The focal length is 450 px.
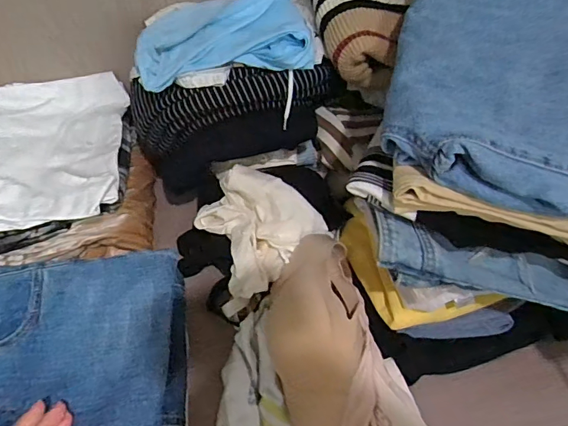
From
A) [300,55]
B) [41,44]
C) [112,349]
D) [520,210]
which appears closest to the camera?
[520,210]

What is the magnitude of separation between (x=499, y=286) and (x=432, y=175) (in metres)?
0.127

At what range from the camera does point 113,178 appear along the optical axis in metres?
0.551

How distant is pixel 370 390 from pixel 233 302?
0.590 ft

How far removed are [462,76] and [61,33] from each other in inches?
21.61

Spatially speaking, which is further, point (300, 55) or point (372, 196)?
point (300, 55)

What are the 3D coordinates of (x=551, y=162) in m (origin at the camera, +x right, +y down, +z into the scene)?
(0.197, -0.037, 0.319)

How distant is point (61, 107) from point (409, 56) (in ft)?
1.688

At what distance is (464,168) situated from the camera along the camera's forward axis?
332 mm

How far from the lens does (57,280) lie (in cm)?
47.8

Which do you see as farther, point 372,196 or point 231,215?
point 231,215

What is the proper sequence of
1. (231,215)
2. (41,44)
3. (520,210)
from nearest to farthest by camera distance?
(520,210) < (231,215) < (41,44)

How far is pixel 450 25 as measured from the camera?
42.7cm

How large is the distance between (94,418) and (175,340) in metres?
0.095

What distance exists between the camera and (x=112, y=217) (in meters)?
0.591

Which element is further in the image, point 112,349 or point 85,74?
point 85,74

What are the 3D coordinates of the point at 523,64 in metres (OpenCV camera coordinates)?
(0.221, -0.137, 0.394)

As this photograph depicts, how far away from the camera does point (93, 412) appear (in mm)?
404

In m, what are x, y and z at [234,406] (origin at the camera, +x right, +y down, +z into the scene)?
(-0.050, 0.196, 0.472)

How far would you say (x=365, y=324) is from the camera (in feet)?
1.586

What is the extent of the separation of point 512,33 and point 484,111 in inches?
4.65

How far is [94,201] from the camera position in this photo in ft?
1.760

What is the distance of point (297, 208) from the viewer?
53.2cm
